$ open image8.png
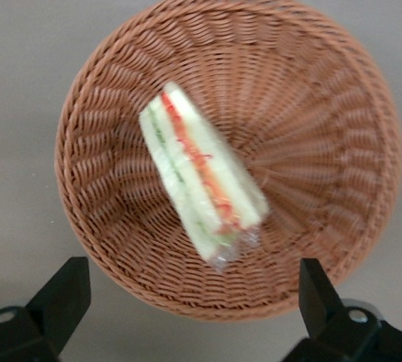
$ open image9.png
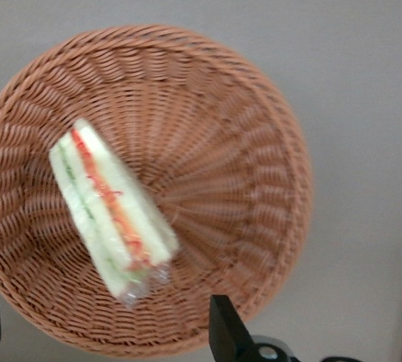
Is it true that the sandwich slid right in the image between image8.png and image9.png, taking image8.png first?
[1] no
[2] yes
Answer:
1
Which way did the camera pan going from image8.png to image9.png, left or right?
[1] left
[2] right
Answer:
2
